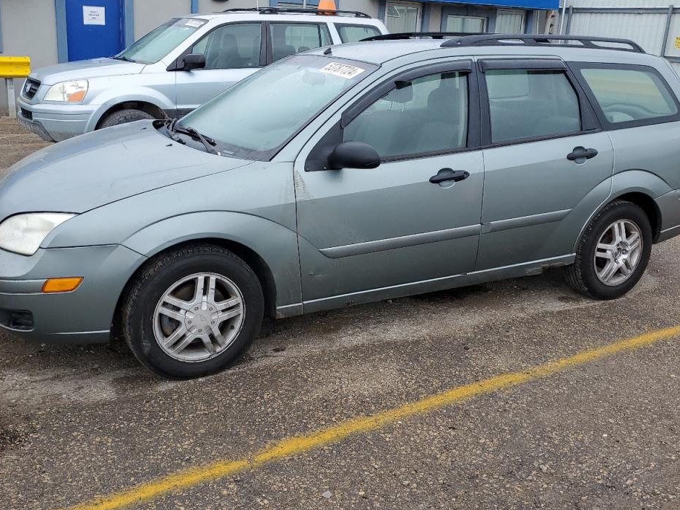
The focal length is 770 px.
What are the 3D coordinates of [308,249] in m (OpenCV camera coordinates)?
(-0.17, -0.03, 4.15)

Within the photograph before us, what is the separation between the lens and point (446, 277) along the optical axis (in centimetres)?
474

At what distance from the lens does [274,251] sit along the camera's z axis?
4.05 metres

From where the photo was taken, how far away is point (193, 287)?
3893 millimetres

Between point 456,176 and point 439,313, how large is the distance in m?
1.06

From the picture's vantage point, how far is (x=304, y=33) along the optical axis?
915cm

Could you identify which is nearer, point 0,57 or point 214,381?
point 214,381

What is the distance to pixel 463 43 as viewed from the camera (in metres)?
4.79

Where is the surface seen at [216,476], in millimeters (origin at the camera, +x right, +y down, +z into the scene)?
(-522, 933, 3234)

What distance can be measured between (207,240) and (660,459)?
2.38m

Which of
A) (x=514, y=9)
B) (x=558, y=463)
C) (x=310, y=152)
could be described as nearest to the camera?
(x=558, y=463)

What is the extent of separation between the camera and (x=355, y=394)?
3991 mm

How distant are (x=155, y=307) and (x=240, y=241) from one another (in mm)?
544

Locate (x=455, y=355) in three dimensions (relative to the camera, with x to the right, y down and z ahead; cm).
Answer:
(67, 58, 452)

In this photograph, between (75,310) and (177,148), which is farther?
(177,148)

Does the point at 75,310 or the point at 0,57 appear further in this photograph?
the point at 0,57

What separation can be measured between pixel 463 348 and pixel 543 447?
110 centimetres

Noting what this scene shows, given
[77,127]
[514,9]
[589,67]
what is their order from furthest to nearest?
[514,9]
[77,127]
[589,67]

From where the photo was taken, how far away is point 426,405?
3.92 meters

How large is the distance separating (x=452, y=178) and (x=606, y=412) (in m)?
1.53

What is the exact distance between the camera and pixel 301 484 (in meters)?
3.22

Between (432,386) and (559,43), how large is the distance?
2.68 meters

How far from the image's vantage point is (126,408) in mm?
3721
